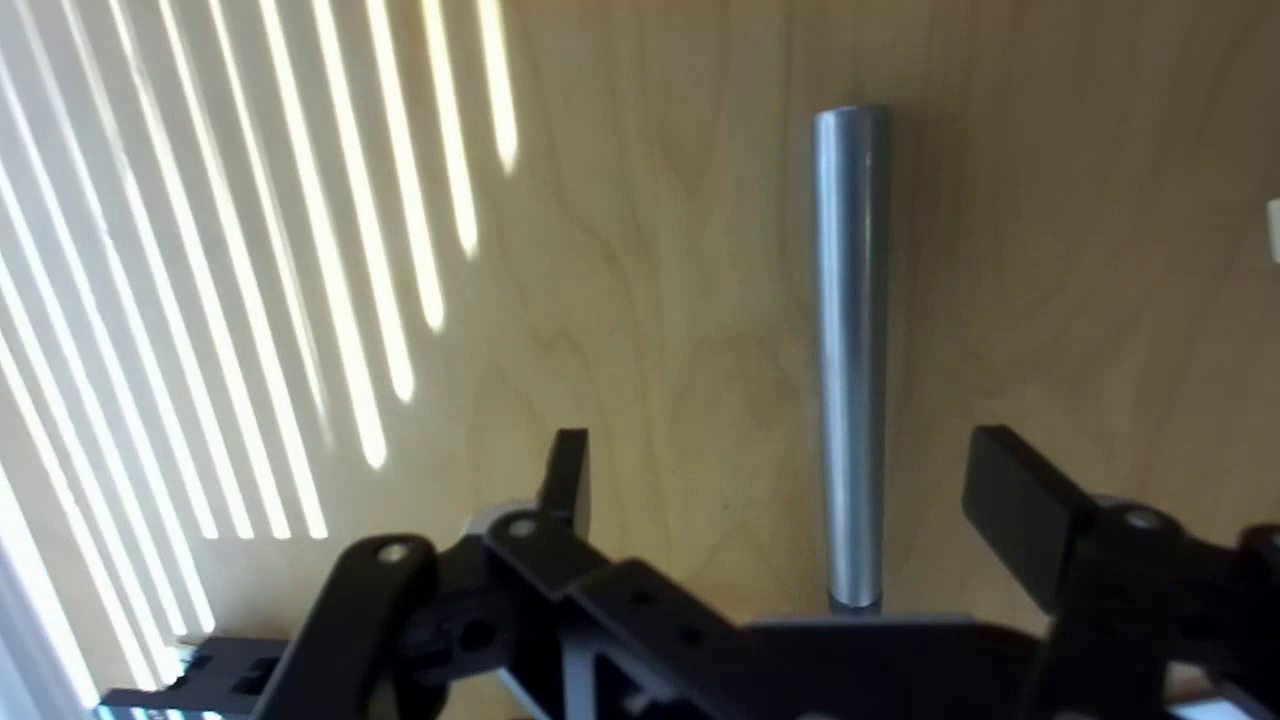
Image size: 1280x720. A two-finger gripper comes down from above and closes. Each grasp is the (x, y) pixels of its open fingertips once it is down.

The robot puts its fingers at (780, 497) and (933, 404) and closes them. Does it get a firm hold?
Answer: Yes

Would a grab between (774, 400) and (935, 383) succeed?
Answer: Yes

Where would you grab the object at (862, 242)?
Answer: [[786, 385], [917, 383]]

